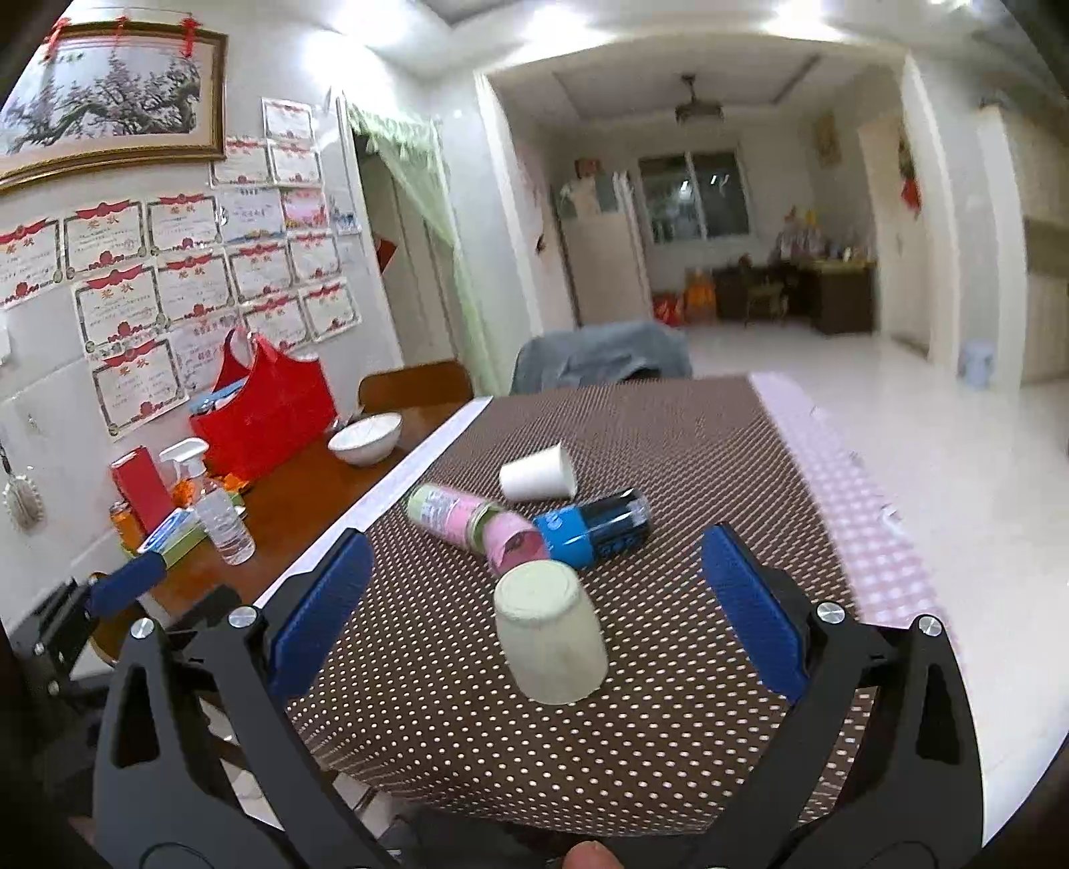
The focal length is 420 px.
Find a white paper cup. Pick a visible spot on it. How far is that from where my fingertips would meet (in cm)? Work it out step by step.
Where the fingertips would meet: pixel (539, 528), depth ≈ 12.9 cm
White paper cup: pixel (543, 474), depth ≈ 51.5 cm
Forward = object depth − fingertip depth = 51.5 − 12.9 = 38.6 cm
Right of the fingertips ≈ 0.8 cm
Down from the fingertips ≈ 3.9 cm
Total distance = √(forward² + right² + down²) = √(38.6² + 0.8² + 3.9²) = 38.8 cm
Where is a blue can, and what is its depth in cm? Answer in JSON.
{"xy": [580, 535], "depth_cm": 38.3}
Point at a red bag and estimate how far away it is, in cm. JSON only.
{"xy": [284, 408], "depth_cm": 94.0}
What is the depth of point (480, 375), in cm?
269.1
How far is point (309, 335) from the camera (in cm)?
128.2
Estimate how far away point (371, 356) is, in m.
1.618
